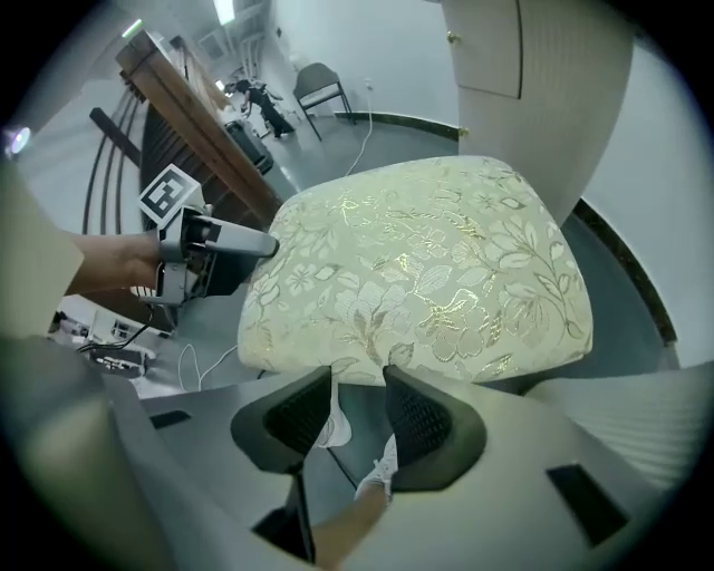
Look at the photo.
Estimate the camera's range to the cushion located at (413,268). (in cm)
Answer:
11.7 centimeters
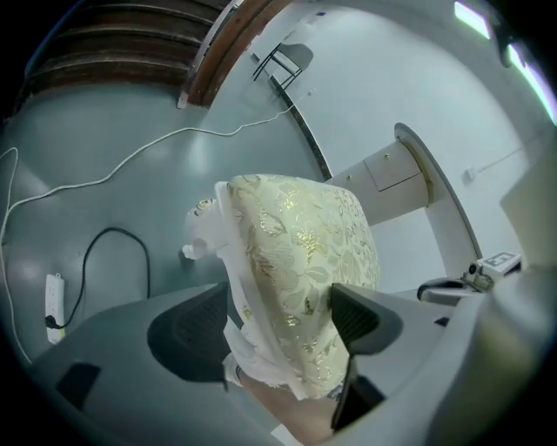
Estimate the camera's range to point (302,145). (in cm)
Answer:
128.1 centimeters
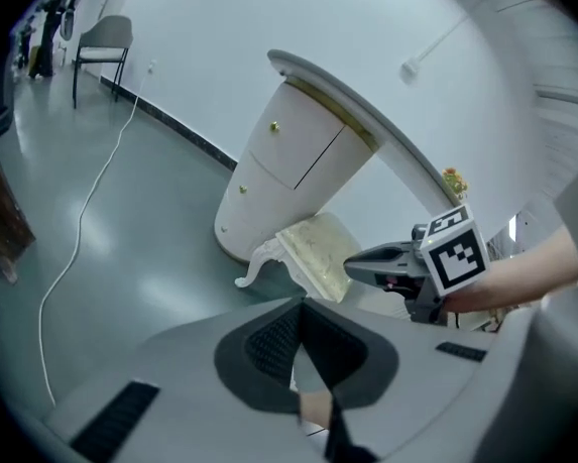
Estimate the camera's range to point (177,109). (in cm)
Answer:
89.9 centimeters
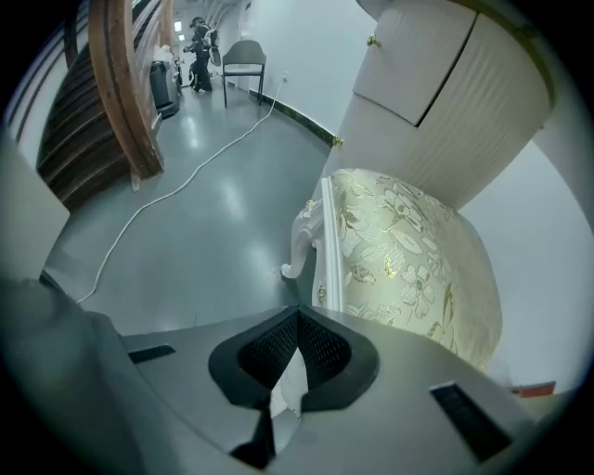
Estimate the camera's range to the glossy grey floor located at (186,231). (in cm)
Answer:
53.8 centimeters
